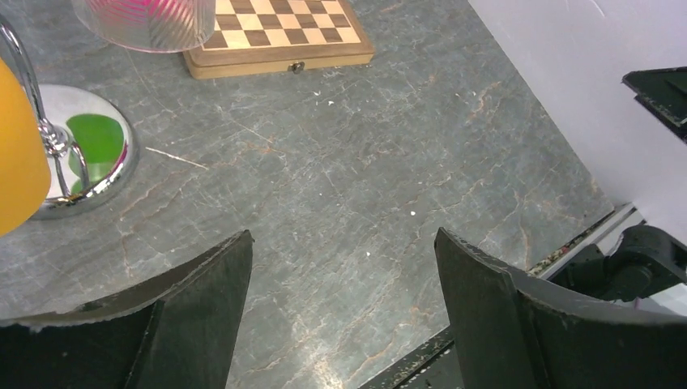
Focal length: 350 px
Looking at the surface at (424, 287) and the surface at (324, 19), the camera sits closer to the surface at (424, 287).
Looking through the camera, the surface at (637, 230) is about 475 mm away.
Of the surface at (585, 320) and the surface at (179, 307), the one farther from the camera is the surface at (179, 307).
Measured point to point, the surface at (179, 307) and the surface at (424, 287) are 404 mm apart.
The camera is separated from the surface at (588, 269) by 517 mm.
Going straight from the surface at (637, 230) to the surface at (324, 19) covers 553 mm.
